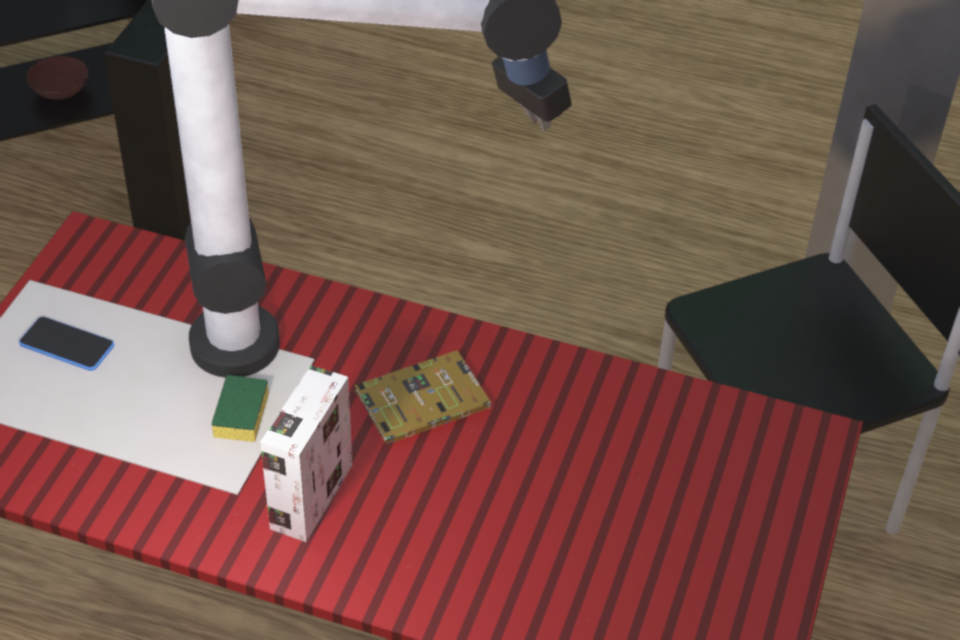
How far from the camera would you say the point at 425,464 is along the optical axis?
8.191ft

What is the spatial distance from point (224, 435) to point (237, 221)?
336 millimetres

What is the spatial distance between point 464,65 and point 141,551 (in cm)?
248.4

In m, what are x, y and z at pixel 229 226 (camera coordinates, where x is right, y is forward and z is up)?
(-0.367, 2.412, 0.137)

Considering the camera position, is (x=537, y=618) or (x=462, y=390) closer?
(x=537, y=618)

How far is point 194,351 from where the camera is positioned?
8.528 feet

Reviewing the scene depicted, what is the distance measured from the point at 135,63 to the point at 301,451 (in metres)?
1.687

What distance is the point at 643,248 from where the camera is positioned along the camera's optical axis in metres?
4.086

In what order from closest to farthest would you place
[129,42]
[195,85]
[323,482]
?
[195,85]
[323,482]
[129,42]

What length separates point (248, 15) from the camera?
4.720m

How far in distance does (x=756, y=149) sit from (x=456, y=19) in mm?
2265

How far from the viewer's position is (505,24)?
2231 mm

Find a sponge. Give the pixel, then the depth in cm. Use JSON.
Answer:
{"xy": [240, 408], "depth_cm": 251.7}

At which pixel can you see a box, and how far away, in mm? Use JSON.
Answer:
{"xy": [307, 452], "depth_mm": 2277}

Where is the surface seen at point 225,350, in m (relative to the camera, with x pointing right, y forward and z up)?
(-0.402, 2.598, -0.048)

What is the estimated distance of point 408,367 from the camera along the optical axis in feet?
8.586

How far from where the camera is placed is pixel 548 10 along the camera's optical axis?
223.0 cm

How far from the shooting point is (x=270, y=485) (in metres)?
2.325

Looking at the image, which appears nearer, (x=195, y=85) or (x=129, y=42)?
(x=195, y=85)
